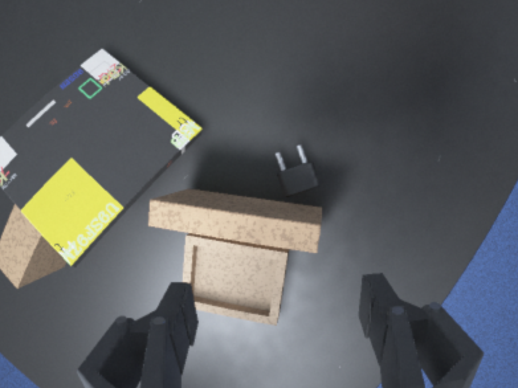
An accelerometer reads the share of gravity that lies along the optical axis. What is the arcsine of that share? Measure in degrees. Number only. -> 78
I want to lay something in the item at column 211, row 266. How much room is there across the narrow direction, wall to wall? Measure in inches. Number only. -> 2
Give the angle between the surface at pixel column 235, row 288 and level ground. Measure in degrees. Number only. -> 0
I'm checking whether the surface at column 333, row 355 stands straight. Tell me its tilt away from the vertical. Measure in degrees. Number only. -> 90
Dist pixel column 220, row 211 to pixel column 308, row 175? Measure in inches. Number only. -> 3
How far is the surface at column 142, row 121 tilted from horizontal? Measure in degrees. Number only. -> 33
